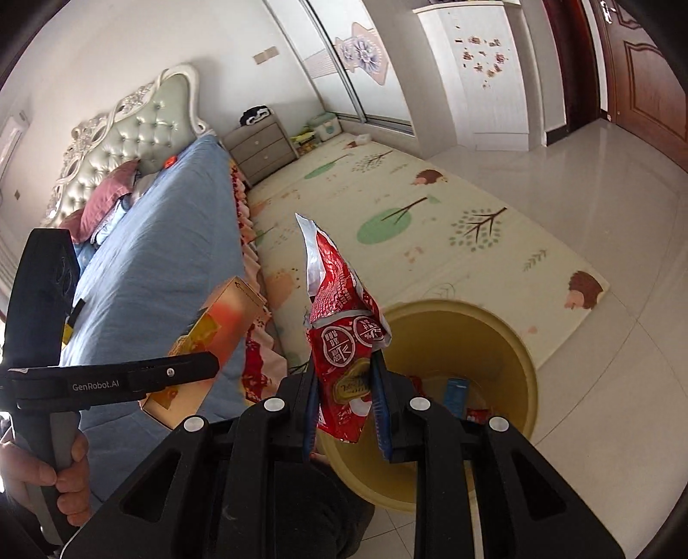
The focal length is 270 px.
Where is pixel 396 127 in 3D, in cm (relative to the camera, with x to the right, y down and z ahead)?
(29.1, -86.9, 121.2)

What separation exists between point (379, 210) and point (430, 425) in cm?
99.4

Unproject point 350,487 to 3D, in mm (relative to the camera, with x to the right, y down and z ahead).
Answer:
(9, 230, 244)

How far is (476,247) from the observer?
0.705 m

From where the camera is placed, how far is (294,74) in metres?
1.584

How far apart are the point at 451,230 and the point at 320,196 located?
0.694 m

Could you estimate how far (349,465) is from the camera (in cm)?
28.2

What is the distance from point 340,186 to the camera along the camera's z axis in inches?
47.83

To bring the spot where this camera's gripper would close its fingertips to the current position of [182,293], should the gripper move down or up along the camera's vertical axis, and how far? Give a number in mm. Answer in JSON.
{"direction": "up", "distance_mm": 30}

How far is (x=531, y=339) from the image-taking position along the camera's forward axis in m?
0.493

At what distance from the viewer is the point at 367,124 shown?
4.617 feet

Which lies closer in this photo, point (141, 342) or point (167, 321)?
point (141, 342)

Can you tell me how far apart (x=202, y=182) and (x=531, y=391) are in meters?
1.055

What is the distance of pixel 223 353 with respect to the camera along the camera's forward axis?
6.98 inches

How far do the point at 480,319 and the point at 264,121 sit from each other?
1.809 meters

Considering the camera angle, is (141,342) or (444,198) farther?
(444,198)

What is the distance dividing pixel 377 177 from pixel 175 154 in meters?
1.579

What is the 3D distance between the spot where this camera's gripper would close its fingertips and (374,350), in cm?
2.8

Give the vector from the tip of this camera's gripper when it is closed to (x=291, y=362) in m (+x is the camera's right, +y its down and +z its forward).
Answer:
(-0.145, 0.172, 0.589)

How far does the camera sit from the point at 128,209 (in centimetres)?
124.8

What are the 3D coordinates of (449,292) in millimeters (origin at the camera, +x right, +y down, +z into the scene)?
(281, 9, 659)

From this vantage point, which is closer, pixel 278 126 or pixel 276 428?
pixel 276 428

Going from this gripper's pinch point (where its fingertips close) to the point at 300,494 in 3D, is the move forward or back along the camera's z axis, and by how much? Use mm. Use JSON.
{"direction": "forward", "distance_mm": 58}

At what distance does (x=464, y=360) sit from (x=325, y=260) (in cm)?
41.7

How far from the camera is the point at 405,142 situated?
1.176 m

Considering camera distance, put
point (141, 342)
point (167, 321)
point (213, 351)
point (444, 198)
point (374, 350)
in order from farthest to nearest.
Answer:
1. point (444, 198)
2. point (167, 321)
3. point (141, 342)
4. point (213, 351)
5. point (374, 350)

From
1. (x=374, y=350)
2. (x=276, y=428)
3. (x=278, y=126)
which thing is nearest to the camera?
(x=276, y=428)
